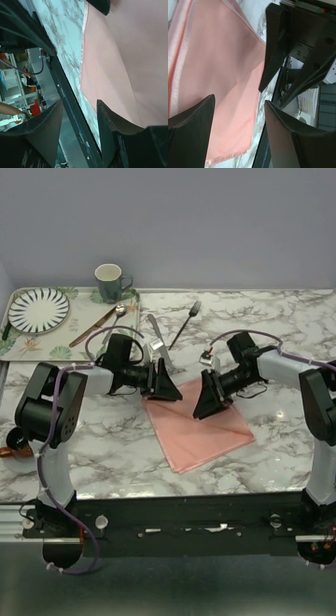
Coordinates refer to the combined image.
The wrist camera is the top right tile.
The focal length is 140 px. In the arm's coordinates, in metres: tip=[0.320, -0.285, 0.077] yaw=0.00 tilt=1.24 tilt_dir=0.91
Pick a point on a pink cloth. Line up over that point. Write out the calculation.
Pink cloth: at (216, 69)
Where the gripper would land: (202, 99)
Error right in the image ≈ 0.025 m
Error up in the image ≈ 0.040 m
Image right, in the arm's axes = (cos(yaw), sin(yaw)) = (cos(0.00), sin(0.00)) = (1.000, 0.000)
Image up, in the arm's axes = (-sin(yaw), cos(yaw)) = (0.000, 1.000)
Move = error right · image right + error up · image up = 0.025 · (1.000, 0.000) + 0.040 · (0.000, 1.000) = (0.025, 0.040) m
Goal = tip + move = (0.320, -0.285) + (0.025, 0.040) = (0.345, -0.245) m
Distance to move = √(0.025² + 0.040²) = 0.047 m
Already lined up (within 0.02 m)? 0.047 ≥ 0.02, so no
